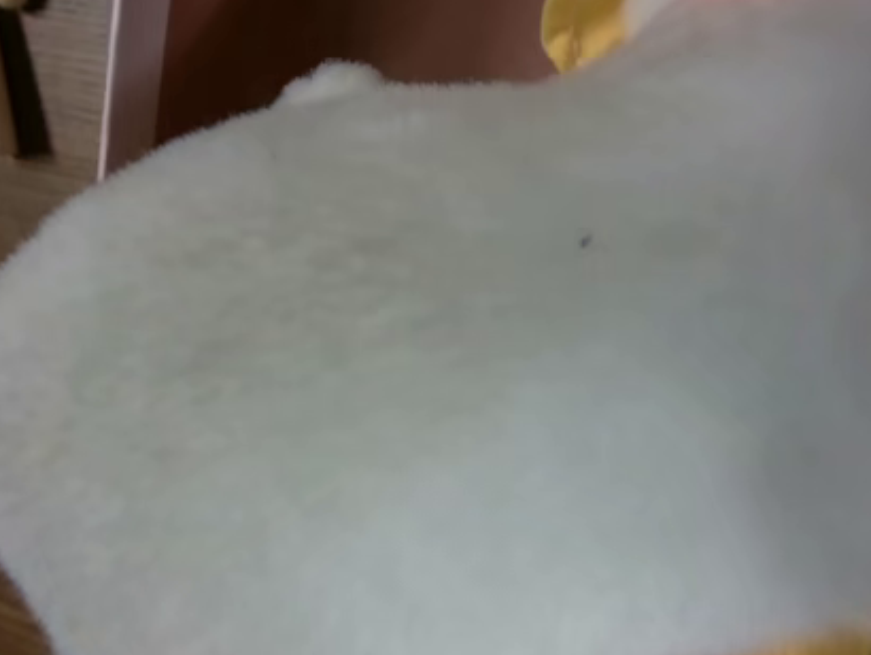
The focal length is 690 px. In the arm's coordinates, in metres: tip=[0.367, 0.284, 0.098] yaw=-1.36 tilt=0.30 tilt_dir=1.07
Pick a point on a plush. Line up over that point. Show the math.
Plush: pixel (493, 385)
Spot straight below the gripper: (459, 340)
Gap right in the picture ≈ 0.018 m
Gap up in the picture ≈ 0.041 m (as if seen from straight overhead; perspective puts the point's pixel below the landing spot)
Picture right, in the arm's axes = (cos(yaw), sin(yaw)) = (cos(-1.36), sin(-1.36)) = (0.209, -0.978)
Picture up, in the arm's axes = (-sin(yaw), cos(yaw)) = (0.978, 0.209)
Move = gap right * picture right + gap up * picture up = 0.018 * (0.209, -0.978) + 0.041 * (0.978, 0.209) = (0.044, -0.009) m
Goal = tip + move = (0.367, 0.284) + (0.044, -0.009) = (0.411, 0.275) m
Length of the move = sqrt(0.044^2 + (-0.009)^2) = 0.045 m
Lined up before the move (within 0.02 m)? 0.045 >= 0.02, so no
